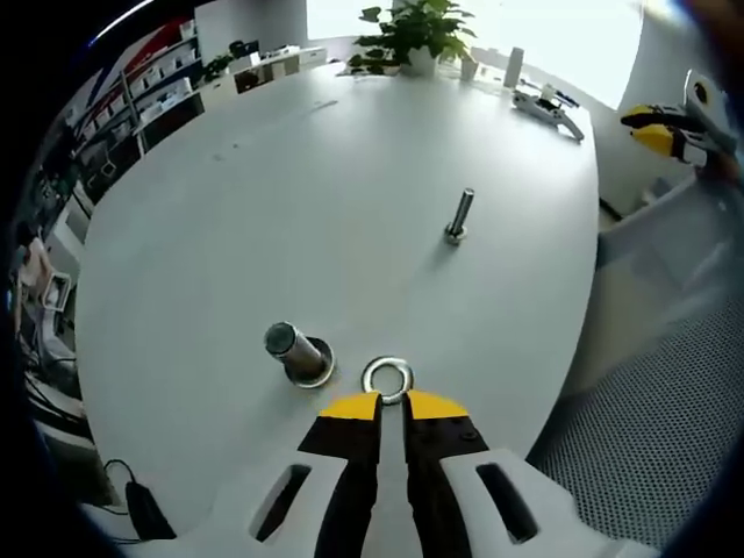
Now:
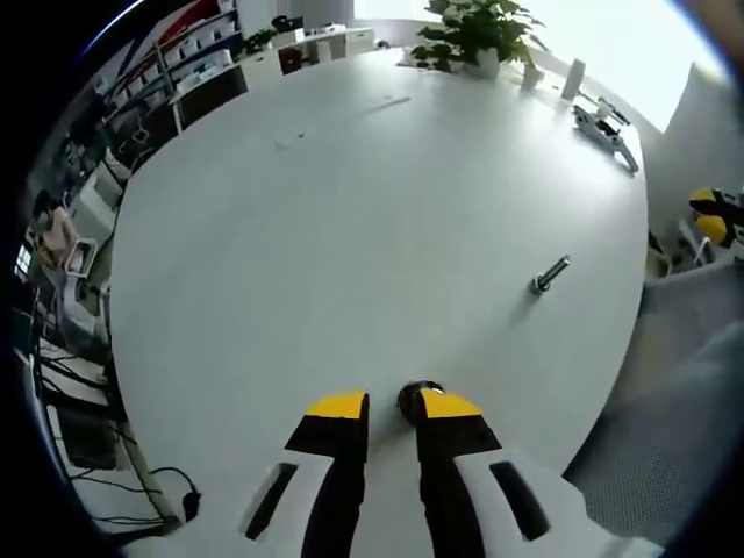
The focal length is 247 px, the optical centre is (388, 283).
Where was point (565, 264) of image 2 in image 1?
[470, 197]
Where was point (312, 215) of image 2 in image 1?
[238, 202]
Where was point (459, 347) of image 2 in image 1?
[362, 299]
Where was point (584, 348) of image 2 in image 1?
[526, 296]
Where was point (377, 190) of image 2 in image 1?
[296, 174]
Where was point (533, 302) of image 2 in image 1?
[451, 252]
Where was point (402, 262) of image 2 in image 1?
[309, 227]
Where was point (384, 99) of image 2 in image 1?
[315, 104]
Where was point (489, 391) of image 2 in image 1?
[402, 345]
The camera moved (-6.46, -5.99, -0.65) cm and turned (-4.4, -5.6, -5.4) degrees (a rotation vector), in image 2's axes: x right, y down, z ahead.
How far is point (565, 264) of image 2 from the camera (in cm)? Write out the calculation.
Same point in image 1: (470, 197)
Lens distortion: too large to triangulate
Depth by eye: about 17.7 cm
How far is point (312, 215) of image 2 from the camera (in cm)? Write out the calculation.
Same point in image 1: (238, 202)
Lens distortion: too large to triangulate
Depth by eye: about 27.5 cm
